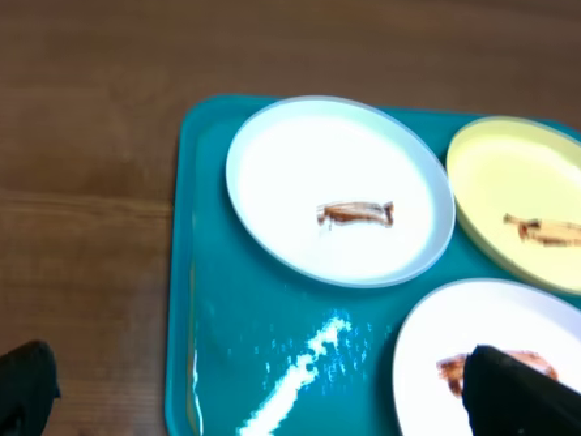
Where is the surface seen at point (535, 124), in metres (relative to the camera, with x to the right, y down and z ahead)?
(0.243, -0.093, 0.437)

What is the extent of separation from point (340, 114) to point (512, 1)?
41.8 cm

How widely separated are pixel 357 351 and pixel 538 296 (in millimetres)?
143

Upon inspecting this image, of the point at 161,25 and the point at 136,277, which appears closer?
the point at 136,277

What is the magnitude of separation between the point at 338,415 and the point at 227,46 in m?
0.365

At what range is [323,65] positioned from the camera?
0.455m

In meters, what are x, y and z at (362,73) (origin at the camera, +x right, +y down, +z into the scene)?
(0.076, -0.156, 0.462)

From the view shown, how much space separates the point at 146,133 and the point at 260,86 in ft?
0.413

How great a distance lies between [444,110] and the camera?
17.90 inches

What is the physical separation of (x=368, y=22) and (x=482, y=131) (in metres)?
0.204

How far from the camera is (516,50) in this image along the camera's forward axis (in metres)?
0.553

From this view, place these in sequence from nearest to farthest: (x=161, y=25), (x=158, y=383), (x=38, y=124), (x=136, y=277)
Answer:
(x=158, y=383)
(x=136, y=277)
(x=38, y=124)
(x=161, y=25)

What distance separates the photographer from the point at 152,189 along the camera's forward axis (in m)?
0.326

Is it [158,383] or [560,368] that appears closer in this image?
[158,383]

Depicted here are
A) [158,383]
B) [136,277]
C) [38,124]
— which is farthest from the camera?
[38,124]

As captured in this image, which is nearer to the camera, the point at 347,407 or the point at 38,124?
the point at 347,407

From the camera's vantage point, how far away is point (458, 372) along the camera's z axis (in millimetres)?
291

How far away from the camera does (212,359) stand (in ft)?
0.868

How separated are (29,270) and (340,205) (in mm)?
233

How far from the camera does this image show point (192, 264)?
29.5 cm

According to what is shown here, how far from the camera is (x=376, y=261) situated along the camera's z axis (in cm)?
32.7

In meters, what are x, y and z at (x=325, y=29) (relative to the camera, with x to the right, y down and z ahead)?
(0.040, -0.220, 0.496)

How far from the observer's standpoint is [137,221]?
1.013ft
